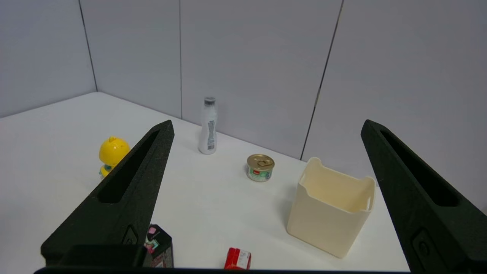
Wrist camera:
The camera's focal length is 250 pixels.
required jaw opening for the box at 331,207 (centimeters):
11.3
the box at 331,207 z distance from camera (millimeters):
390
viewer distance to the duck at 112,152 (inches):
17.3
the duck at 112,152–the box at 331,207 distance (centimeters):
38.6
